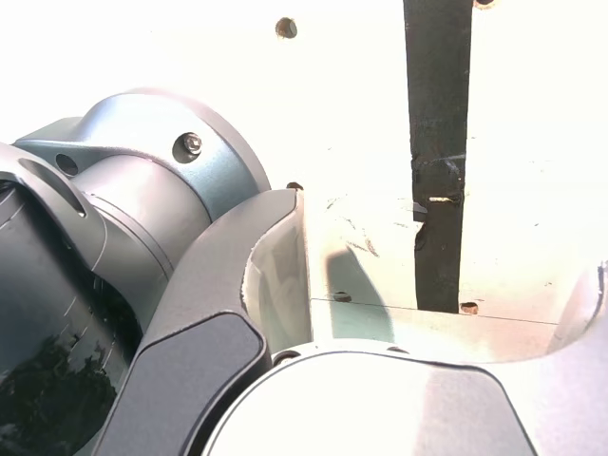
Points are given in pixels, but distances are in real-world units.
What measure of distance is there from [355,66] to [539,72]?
5.9 centimetres

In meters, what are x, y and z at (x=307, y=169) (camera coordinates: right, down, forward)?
(0.003, -0.026, 0.166)

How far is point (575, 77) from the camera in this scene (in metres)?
0.116

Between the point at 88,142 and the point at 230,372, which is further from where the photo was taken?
the point at 88,142

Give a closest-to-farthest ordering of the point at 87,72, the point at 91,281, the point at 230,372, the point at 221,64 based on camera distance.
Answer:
1. the point at 230,372
2. the point at 91,281
3. the point at 221,64
4. the point at 87,72

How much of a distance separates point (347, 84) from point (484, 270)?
104 mm

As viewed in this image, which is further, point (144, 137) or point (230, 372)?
point (144, 137)

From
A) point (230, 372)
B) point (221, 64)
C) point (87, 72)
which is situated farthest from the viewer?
point (87, 72)

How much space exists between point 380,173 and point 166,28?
104 millimetres

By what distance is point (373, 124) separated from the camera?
14.5 cm

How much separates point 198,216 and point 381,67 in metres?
0.097

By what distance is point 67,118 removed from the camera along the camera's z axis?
189 millimetres

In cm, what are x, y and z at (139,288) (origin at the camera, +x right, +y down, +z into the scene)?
(-6.0, 2.2, 13.7)

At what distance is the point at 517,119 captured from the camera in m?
0.128

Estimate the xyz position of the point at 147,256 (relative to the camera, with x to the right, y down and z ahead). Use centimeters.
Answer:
(-5.9, 1.1, 14.1)

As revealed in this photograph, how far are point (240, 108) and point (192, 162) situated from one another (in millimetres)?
31

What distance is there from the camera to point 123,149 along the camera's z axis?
0.520 ft

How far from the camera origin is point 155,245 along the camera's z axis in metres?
0.144

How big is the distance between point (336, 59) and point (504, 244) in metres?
0.104

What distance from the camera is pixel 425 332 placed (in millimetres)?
206

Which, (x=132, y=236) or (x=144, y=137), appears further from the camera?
(x=144, y=137)

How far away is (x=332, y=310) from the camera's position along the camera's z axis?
0.719 feet

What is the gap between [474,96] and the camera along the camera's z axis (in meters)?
0.128
